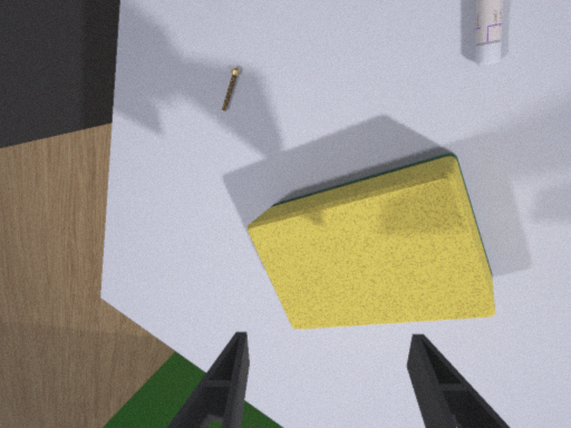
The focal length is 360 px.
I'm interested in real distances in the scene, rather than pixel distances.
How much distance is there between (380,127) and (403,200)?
4.7 cm

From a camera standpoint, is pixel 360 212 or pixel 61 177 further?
pixel 61 177

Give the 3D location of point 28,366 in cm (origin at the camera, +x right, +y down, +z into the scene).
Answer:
(-160.7, 95.1, 228.0)

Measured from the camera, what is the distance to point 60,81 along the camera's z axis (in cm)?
55.7

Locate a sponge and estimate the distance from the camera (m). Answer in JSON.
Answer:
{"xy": [378, 250], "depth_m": 0.176}

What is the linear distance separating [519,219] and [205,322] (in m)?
0.24

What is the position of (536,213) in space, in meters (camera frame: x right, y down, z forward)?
(0.119, 0.000, 0.173)

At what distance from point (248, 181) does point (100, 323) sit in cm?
174.8

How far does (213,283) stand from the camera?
289 millimetres

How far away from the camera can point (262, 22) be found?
0.632 ft

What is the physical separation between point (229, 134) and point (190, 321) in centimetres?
17.9

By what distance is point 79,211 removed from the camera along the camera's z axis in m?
1.41

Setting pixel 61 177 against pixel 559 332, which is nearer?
pixel 559 332

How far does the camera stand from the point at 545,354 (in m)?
0.20

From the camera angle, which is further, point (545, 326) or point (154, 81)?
point (154, 81)

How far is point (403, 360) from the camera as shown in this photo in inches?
9.45

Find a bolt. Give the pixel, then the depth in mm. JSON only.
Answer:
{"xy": [231, 86], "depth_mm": 211}

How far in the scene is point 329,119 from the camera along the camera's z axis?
0.20 meters

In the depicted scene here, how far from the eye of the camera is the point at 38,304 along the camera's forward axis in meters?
1.88
